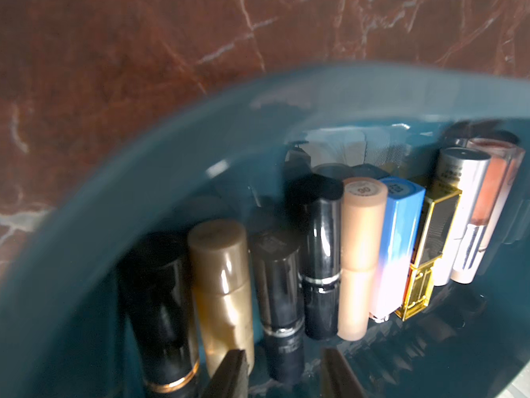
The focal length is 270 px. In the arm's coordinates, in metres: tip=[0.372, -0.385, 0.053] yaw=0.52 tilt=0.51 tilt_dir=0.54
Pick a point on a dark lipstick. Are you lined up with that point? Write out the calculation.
Dark lipstick: at (281, 305)
Going straight down, the gripper lands at: (259, 319)
Gap right in the image ≈ 0.008 m
Gap up in the image ≈ 0.006 m
Image right, in the arm's axes = (cos(yaw), sin(yaw)) = (cos(0.52), sin(0.52)) = (0.868, 0.497)
Image up, in the arm's axes = (-sin(yaw), cos(yaw)) = (-0.497, 0.868)
Move = gap right × image right + gap up × image up = 0.008 × (0.868, 0.497) + 0.006 × (-0.497, 0.868) = (0.004, 0.009) m
Target = tip + move = (0.372, -0.385) + (0.004, 0.009) = (0.376, -0.376) m
Distance to move = √(0.004² + 0.009²) = 0.010 m
Lined up (within 0.02 m)? 0.010 < 0.02, so yes
